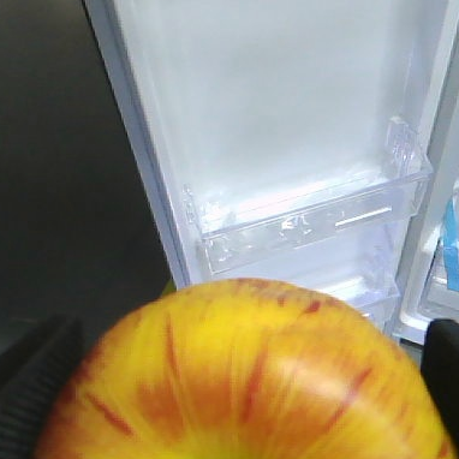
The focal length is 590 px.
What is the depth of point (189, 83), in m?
0.560
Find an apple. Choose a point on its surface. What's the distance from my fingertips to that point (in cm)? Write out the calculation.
Where the fingertips would meet: at (259, 356), depth ≈ 12.0 cm
Apple: at (240, 398), depth ≈ 8.5 cm
Forward = object depth - fingertip depth = 8.5 - 12.0 = -3.5 cm
Right of the fingertips ≈ -0.3 cm
Down from the fingertips ≈ -0.3 cm
Straight-line distance = √(forward² + right² + down²) = √((-3.5)² + (-0.3)² + (-0.3)²) = 3.5 cm
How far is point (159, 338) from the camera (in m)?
0.091
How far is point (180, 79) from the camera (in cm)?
54.7
